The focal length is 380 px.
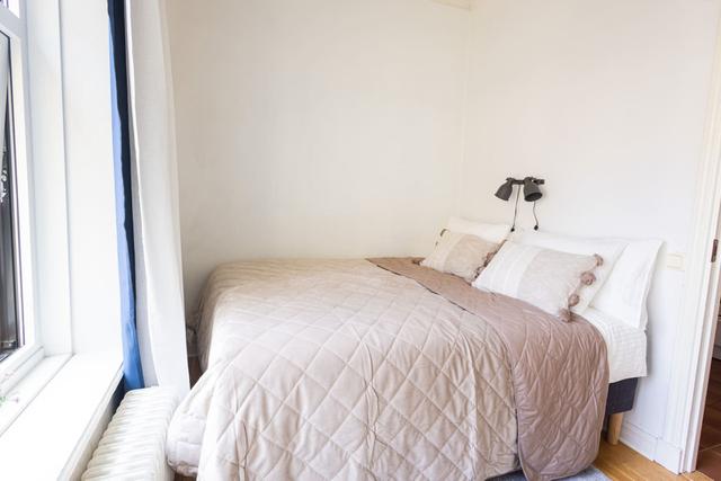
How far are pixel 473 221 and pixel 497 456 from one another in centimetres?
188

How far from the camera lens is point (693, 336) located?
171 cm

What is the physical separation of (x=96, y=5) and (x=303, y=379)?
1.56 metres

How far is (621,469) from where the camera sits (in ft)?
5.83

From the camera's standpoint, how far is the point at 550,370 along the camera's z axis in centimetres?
157

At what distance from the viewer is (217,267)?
257 centimetres

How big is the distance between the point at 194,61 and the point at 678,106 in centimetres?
274

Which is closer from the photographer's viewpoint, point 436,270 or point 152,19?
point 152,19

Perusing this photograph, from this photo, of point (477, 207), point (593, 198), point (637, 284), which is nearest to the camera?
point (637, 284)

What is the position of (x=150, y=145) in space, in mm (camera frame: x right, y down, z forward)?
(-755, -340, 1382)

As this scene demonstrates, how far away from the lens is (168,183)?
1.45m

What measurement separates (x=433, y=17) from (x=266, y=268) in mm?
2409

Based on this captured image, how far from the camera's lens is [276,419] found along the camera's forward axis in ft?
4.02

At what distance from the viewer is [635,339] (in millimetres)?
1778

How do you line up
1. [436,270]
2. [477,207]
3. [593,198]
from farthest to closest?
[477,207], [436,270], [593,198]

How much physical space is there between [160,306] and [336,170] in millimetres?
1813

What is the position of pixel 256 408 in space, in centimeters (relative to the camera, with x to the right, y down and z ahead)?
(-33, 53, 121)

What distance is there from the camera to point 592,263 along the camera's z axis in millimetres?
1865

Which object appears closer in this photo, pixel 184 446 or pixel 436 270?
pixel 184 446

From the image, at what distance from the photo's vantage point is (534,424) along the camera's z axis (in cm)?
153

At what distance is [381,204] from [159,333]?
2.04 metres

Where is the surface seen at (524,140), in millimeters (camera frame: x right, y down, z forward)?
(1128, -690, 2645)

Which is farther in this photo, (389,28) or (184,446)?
(389,28)
